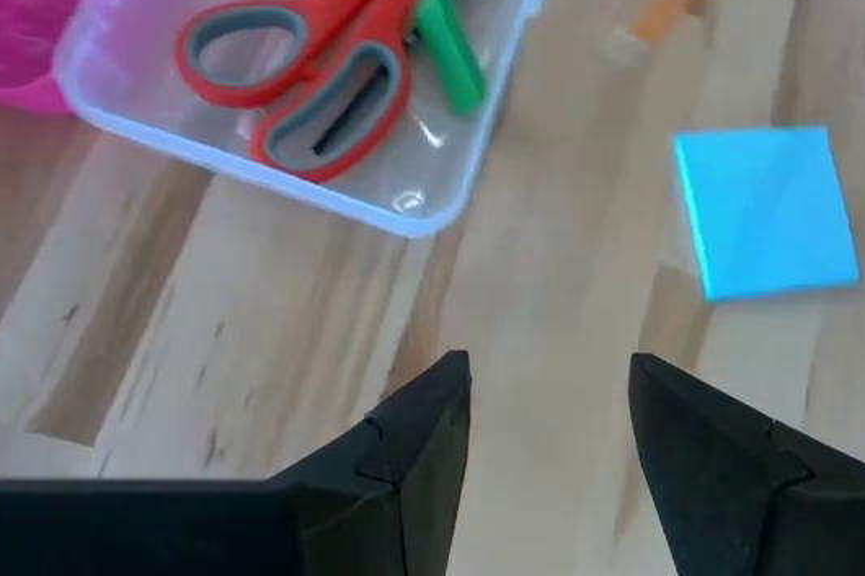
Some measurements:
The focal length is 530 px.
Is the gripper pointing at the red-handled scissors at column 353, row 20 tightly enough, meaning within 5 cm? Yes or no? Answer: no
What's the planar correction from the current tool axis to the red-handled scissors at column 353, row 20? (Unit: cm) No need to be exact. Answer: left 7 cm, then up 8 cm
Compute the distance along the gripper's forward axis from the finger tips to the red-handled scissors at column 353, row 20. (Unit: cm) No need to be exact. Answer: 13 cm
